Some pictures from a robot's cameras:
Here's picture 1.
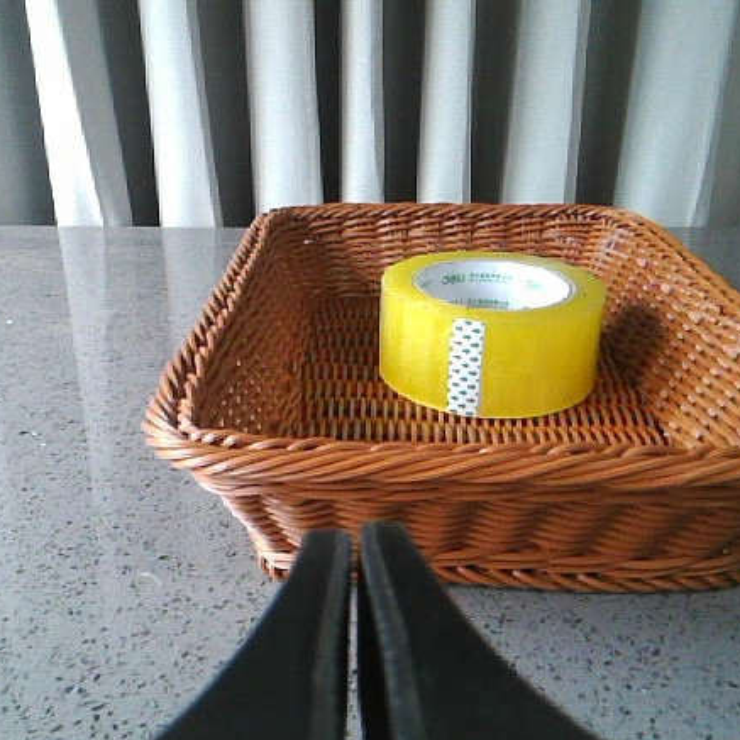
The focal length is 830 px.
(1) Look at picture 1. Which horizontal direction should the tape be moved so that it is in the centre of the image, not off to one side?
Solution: Left
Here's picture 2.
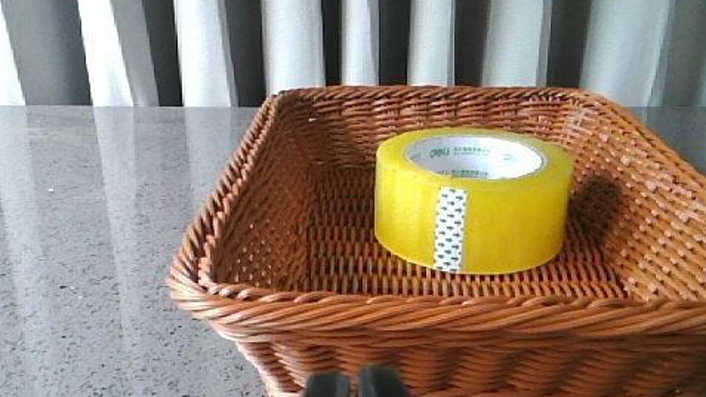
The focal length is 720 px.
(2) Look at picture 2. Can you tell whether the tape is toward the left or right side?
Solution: Right
